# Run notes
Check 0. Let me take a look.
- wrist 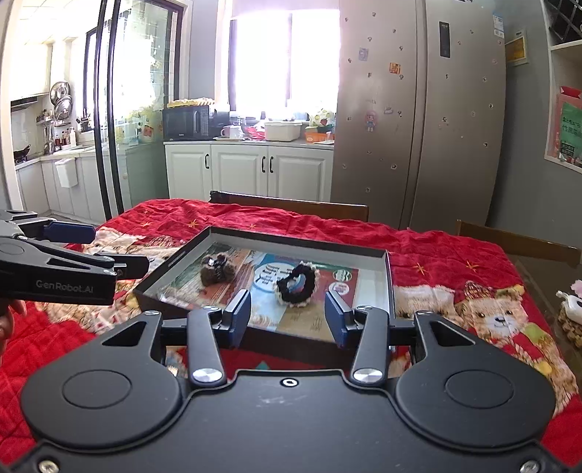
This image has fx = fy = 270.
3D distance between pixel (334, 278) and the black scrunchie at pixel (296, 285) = 7.0 centimeters
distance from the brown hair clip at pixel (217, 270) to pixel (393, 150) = 116.4 centimeters
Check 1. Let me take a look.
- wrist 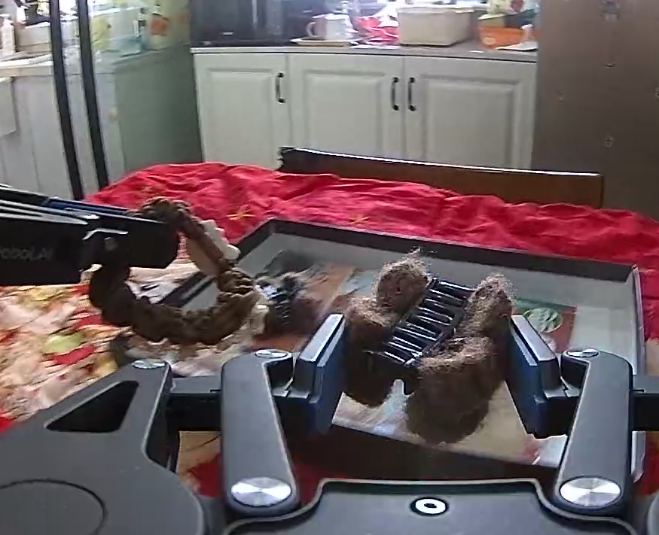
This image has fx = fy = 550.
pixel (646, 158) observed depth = 120.4 centimeters
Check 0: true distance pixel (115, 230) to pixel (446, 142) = 141.4 centimeters
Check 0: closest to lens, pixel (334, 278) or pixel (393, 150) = pixel (334, 278)
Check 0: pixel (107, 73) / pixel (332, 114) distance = 162.4 centimeters
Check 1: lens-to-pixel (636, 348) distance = 31.8 centimeters
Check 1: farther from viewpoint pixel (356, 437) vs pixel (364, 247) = pixel (364, 247)
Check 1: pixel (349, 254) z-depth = 48.6 centimeters
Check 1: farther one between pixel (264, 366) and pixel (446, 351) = pixel (446, 351)
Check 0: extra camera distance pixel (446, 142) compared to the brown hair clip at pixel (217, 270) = 77.0 centimeters
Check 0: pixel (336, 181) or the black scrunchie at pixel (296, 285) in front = the black scrunchie at pixel (296, 285)
